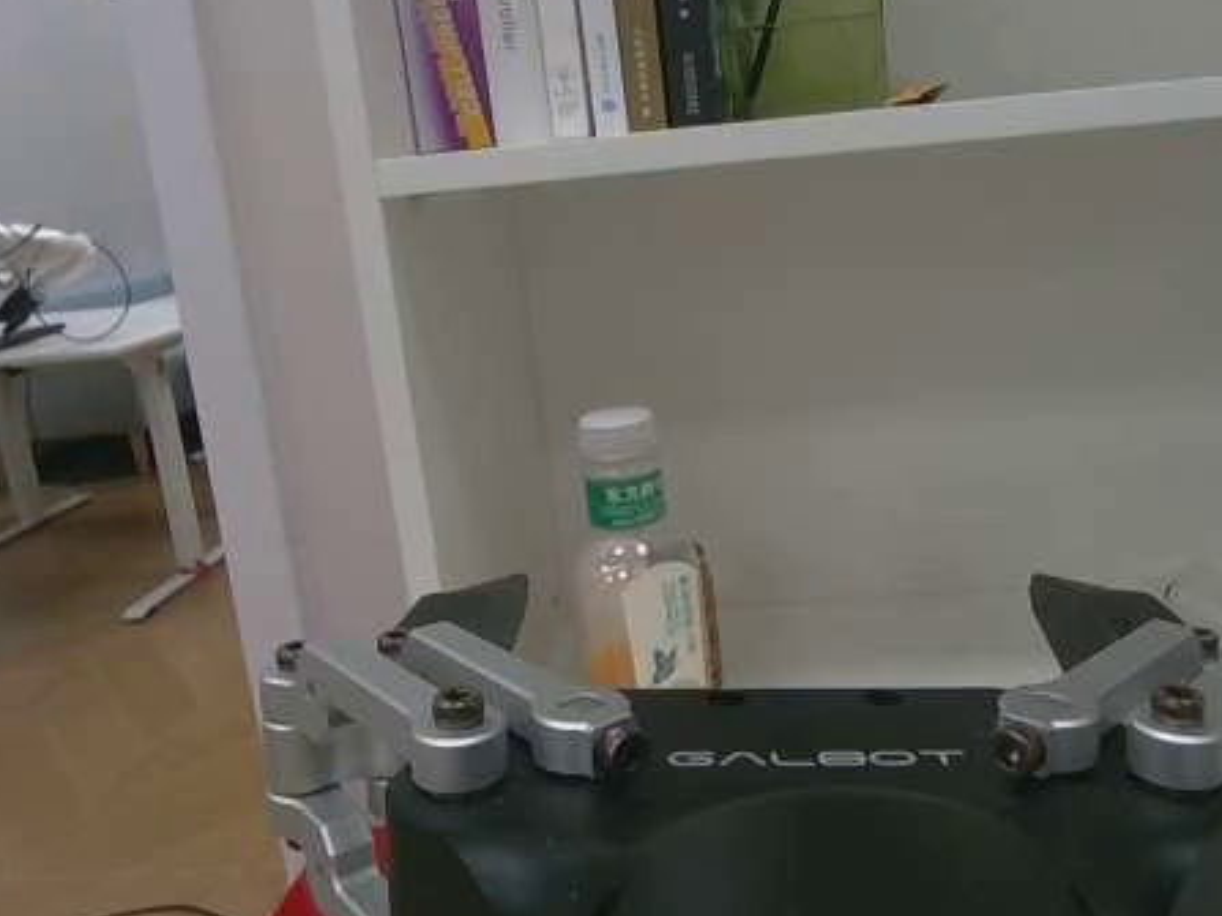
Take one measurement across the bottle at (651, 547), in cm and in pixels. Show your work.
True size ≈ 6.0 cm
Edges: (581, 554), (693, 543)
Apparent size = √((693 − 581)² + (554 − 543)²) = 113 px
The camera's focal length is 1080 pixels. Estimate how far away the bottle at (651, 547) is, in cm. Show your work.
Distance = focal length × true size / apparent size = 1080 × 6.0 / 113 = 57.3 cm
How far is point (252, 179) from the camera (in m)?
0.772
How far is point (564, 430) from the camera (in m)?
0.784
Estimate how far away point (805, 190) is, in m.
0.738
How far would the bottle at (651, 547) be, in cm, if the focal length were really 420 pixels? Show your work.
Distance = focal length × true size / apparent size = 420 × 6.0 / 113 = 22.3 cm
